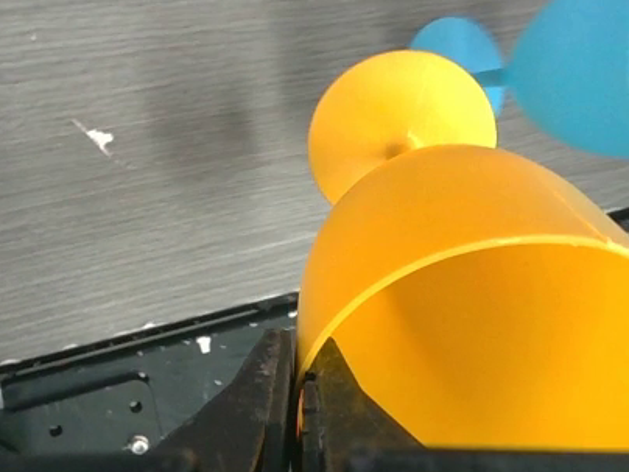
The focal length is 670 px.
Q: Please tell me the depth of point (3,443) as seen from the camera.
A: about 32 centimetres
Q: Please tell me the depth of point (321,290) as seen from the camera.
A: about 12 centimetres
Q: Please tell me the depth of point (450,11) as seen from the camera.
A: about 40 centimetres
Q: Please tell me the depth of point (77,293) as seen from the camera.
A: about 33 centimetres
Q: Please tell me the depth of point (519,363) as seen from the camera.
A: about 16 centimetres
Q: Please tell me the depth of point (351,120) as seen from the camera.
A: about 26 centimetres
